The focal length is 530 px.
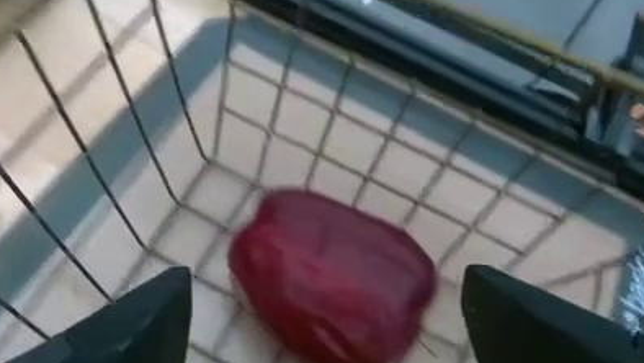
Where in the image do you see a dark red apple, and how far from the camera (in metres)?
[332,280], 0.187 metres

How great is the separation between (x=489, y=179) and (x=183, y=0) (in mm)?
213

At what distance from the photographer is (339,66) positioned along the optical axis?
32.3 centimetres

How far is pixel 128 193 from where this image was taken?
25.4 centimetres

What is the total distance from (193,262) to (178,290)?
155 millimetres

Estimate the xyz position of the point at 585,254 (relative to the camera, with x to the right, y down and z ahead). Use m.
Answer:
(0.136, 0.038, 0.285)

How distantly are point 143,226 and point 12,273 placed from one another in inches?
2.40

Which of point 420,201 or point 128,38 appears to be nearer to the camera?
point 420,201

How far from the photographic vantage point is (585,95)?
30.6 cm

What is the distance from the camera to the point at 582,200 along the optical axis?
0.991 feet

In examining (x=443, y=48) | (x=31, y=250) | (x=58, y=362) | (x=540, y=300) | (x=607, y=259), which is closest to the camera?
(x=58, y=362)

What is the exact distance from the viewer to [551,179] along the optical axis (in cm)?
30.6

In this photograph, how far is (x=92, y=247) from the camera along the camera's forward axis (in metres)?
0.236

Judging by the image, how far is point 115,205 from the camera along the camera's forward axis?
226 mm

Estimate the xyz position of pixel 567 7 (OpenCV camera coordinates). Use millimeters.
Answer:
(799, -570, 1811)

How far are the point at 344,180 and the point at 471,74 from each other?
10.3cm

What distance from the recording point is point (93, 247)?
0.776 ft
